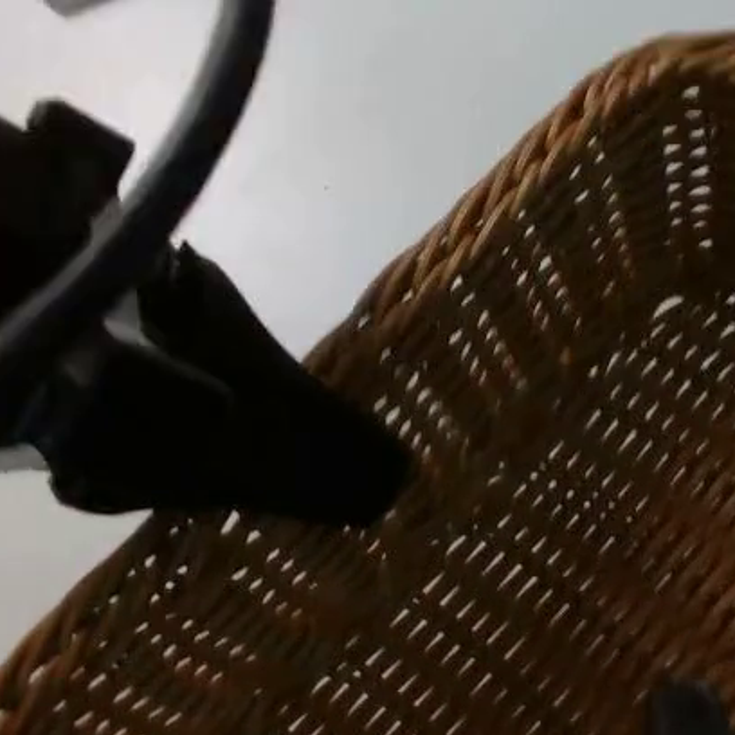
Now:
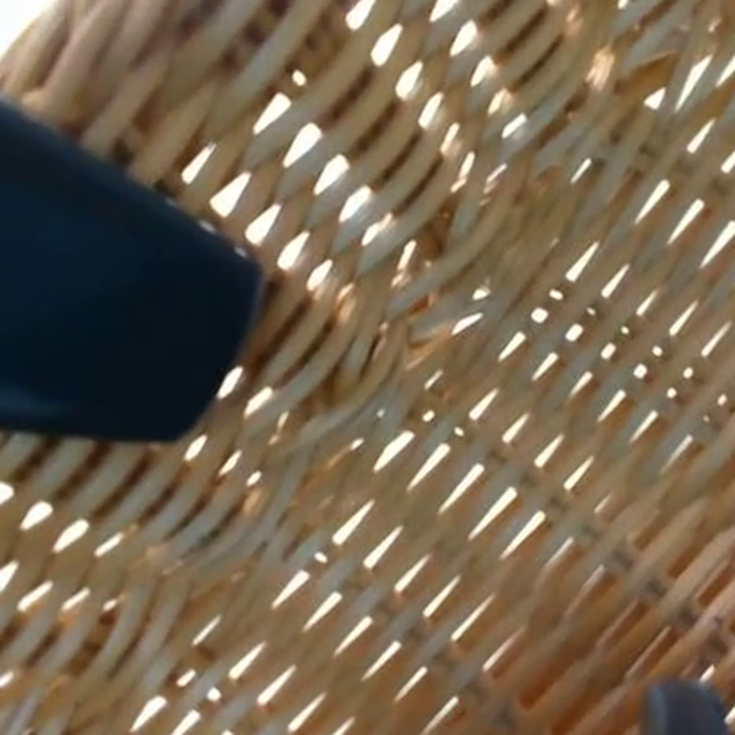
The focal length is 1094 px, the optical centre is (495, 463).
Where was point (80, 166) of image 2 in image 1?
moved
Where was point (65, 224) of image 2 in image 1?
moved
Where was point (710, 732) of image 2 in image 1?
on the gripper
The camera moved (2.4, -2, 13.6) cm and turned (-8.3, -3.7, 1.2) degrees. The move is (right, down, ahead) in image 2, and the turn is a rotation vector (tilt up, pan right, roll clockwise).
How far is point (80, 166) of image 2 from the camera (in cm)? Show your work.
Same point in image 1: it moved, so can't triangulate
Depth ≈ 10.7 cm
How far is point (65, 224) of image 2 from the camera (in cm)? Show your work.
Same point in image 1: it moved, so can't triangulate
Depth ≈ 10.7 cm
